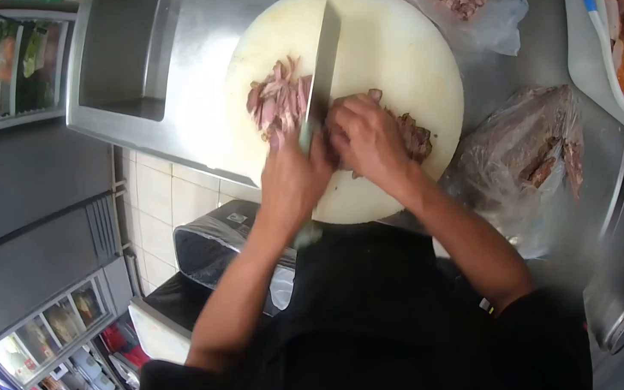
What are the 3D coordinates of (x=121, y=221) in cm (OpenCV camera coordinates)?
(-147.2, 24.1, 164.9)

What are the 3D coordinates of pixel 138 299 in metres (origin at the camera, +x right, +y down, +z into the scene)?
(-0.694, 0.446, 0.837)

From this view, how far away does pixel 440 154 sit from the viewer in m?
0.34

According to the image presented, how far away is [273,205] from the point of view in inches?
11.66

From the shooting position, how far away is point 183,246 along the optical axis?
1.12 meters

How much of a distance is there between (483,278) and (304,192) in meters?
0.24

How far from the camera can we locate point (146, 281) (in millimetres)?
1930

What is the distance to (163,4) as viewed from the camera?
70.9 centimetres

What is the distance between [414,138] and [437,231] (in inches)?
4.92

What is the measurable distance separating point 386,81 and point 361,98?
57mm

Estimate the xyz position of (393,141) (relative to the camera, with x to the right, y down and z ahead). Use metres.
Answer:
(0.100, -0.063, 0.304)

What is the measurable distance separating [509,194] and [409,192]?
0.629 ft

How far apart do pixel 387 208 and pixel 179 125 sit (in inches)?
18.58

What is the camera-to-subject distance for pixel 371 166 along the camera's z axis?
30.2 centimetres

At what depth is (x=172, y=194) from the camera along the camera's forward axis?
1554mm

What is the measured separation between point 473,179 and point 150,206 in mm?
1921

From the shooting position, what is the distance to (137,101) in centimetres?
87.7

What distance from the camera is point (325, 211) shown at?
1.351ft
